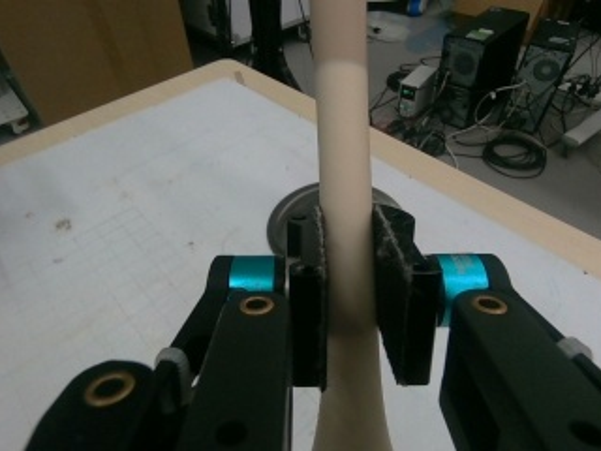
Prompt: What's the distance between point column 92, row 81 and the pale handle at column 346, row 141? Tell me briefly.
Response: Somewhere around 202 cm.

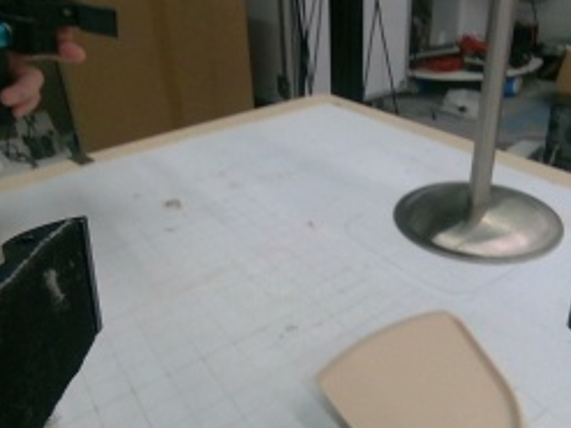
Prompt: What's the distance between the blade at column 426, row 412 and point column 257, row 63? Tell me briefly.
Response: Somewhere around 235 cm.

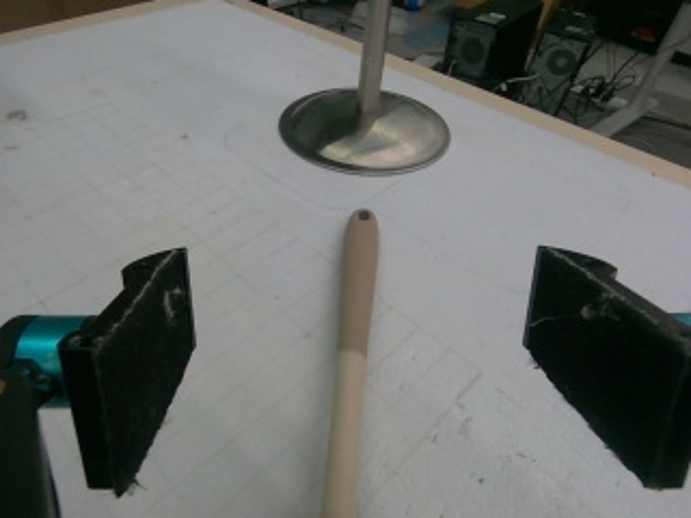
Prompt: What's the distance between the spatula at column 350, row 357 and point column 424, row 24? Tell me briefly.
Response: Somewhere around 269 cm.

